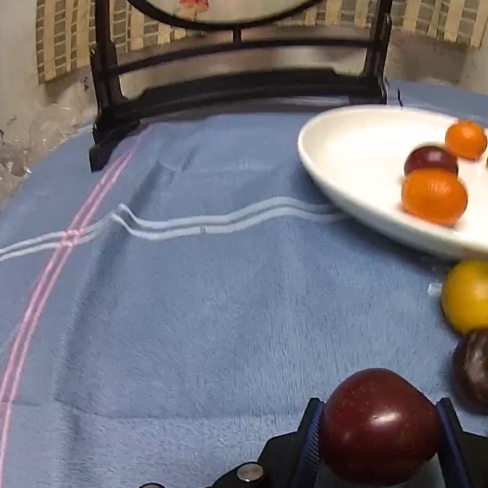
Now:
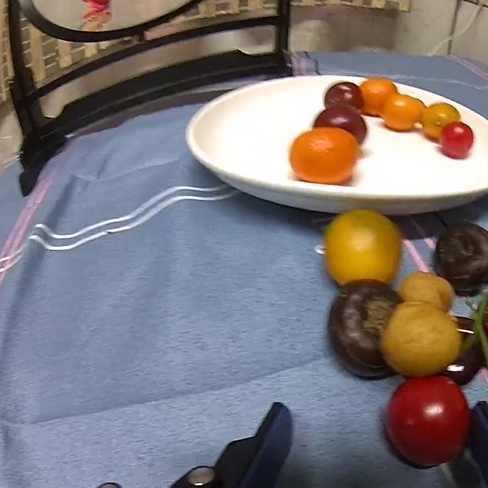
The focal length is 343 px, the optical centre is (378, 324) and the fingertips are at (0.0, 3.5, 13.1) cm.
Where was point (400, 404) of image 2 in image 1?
out of view
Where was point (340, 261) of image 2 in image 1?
[463, 307]
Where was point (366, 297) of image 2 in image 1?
out of view
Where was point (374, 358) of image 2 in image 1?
out of view
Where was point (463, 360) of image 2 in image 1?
out of view
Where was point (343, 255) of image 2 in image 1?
[466, 301]
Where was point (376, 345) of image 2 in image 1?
out of view
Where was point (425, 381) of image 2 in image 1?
out of view
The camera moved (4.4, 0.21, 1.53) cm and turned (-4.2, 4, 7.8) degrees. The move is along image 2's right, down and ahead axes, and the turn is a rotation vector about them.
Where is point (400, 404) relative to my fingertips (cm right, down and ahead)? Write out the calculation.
Match in image 1: out of view, so can't triangulate
Estimated depth ≈ 11.2 cm
Right of the camera = (x - centre x) · depth / focal length = (400 - 378) · 11.2 / 343 = 0.7 cm
Down from the camera = (y - centre y) · depth / focal length = (404 - 324) · 11.2 / 343 = 2.6 cm
From the fingertips = (right, down, depth) - fingertips = (0.7, 2.6, 11.2) - (0.0, 3.5, 13.1) = (0.7, -0.9, -1.9) cm
Would the fingertips close on that exact spot? maybe
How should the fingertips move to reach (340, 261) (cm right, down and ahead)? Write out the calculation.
Match in image 1: (463, 307)
Lens distortion: small
With the camera's turn undone = (463, 307) rotated by (4.2, -4, -7.8) degrees = (434, 272)
Disparity in x = 434 - 340 = 94 px
Pixels from centre = 434 - 378 = 56 px
Depth = (focal length · move right - pixels from centre · move ahead) / disparity = (343 · 4.4 - 56 · 1.53) / 94 = (1509.2 - 85.68) / 94 = 1423.52 / 94 = 15.1 cm
Right of the camera = (x - centre x) · depth / focal length = (340 - 378) · 15.1 / 343 = -1.7 cm
Down from the camera = (y - centre y) · depth / focal length = (261 - 324) · 15.1 / 343 = -2.8 cm
From the fingertips = (right, down, depth) - fingertips = (-1.7, -2.8, 15.1) - (0.0, 3.5, 13.1) = (-1.7, -6.3, 2.0) cm
Would the fingertips close on that exact spot? no
